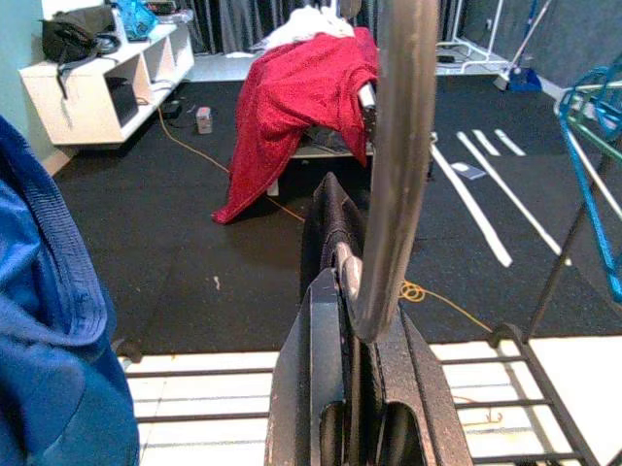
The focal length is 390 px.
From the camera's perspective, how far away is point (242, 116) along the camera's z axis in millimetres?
1531

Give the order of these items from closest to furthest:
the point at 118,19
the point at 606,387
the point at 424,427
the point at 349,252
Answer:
the point at 424,427
the point at 349,252
the point at 606,387
the point at 118,19

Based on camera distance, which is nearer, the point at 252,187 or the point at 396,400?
the point at 396,400

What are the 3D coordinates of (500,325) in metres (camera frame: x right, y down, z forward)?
(0.472, 0.241, 0.990)

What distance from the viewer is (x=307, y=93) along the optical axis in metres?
1.31

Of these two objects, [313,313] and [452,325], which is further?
[452,325]

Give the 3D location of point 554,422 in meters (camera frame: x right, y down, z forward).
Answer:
(0.533, 0.424, 0.871)

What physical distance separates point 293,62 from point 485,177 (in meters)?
0.93

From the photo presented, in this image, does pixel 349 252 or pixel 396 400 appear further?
pixel 349 252

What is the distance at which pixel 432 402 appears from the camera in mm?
67

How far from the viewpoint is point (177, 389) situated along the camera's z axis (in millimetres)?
957

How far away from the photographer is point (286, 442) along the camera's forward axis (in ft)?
0.20

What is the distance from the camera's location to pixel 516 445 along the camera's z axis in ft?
2.79

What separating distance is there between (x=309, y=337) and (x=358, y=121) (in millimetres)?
1250

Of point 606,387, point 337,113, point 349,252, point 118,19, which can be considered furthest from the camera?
point 118,19

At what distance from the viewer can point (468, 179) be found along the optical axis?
1699 millimetres

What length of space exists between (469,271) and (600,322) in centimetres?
35.3

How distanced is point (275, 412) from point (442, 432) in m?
0.03

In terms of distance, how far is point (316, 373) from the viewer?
0.07 meters

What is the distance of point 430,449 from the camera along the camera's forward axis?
0.204ft

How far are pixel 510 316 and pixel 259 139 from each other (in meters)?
0.92

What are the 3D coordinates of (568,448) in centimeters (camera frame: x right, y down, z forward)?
(54.1, 46.1, 83.9)

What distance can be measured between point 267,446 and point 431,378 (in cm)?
3.0
